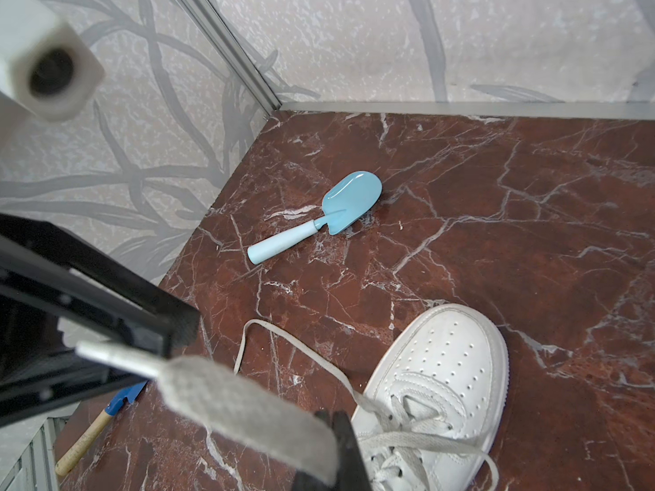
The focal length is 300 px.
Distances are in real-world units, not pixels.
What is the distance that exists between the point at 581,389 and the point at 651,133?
0.222 metres

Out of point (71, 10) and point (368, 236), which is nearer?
point (368, 236)

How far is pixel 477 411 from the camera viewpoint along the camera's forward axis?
0.193 m

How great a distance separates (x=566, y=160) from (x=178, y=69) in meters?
0.610

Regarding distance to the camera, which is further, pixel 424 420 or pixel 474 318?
pixel 474 318

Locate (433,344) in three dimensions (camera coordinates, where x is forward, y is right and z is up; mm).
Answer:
(224, 80, -70)

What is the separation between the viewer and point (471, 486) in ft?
0.718

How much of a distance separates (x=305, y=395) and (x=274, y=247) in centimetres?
18.3

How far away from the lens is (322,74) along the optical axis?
1.749ft

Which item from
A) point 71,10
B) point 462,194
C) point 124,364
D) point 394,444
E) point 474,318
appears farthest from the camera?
point 71,10

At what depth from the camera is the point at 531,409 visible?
8.76 inches

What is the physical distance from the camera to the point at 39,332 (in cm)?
12.5

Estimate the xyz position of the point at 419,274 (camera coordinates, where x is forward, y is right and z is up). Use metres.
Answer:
(0.315, 0.096, -0.029)

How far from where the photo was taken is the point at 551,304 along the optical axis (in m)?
0.246

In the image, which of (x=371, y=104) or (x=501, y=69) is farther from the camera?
(x=371, y=104)

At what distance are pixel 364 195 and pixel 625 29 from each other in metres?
0.270

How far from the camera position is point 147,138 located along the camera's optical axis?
0.549 metres

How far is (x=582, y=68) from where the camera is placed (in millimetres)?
309

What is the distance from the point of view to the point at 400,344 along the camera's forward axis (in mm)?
253

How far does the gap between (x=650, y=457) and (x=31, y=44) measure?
1.194 feet

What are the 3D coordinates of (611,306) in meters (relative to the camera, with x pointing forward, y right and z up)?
(0.227, 0.216, -0.044)

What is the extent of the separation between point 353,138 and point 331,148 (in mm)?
39

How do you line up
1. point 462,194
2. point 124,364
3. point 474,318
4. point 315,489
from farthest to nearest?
point 462,194, point 474,318, point 124,364, point 315,489
